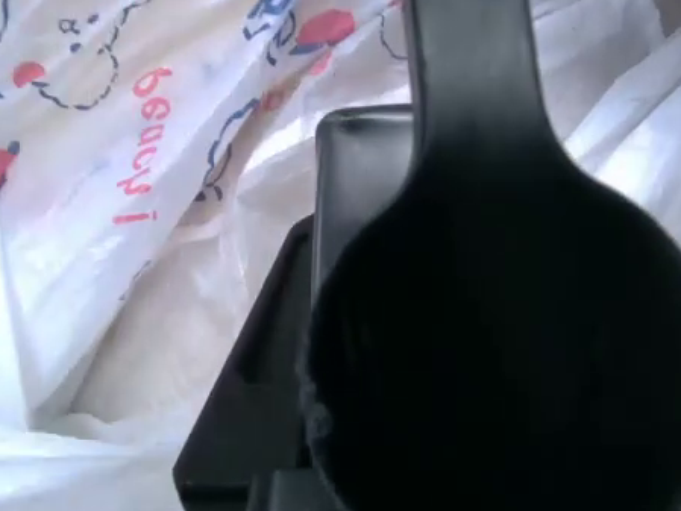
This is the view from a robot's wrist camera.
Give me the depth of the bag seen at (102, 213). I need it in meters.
0.187 meters
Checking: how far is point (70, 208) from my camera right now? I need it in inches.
7.4 inches
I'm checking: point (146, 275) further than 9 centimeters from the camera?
yes
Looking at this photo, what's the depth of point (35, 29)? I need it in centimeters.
16.6 centimeters
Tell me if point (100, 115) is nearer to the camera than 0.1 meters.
no
